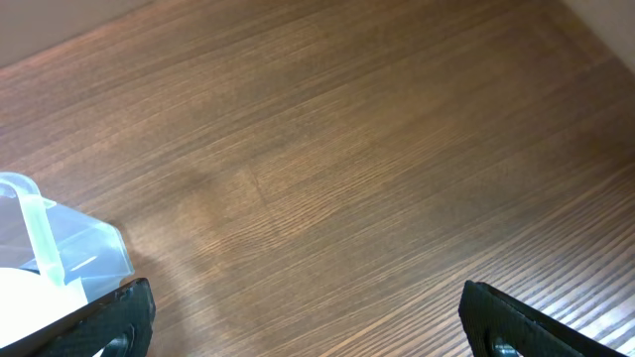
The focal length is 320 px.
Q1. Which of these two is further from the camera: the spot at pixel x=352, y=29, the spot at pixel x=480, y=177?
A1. spot at pixel x=352, y=29

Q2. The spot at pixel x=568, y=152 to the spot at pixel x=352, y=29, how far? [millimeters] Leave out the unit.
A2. 309

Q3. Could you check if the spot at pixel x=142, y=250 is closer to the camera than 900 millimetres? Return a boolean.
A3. True

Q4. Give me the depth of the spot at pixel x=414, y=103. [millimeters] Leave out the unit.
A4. 402

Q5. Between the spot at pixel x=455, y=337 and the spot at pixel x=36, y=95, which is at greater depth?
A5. spot at pixel x=36, y=95

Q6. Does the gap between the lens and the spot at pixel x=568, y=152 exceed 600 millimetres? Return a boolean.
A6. False

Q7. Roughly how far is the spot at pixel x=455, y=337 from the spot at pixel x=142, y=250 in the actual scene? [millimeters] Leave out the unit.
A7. 346

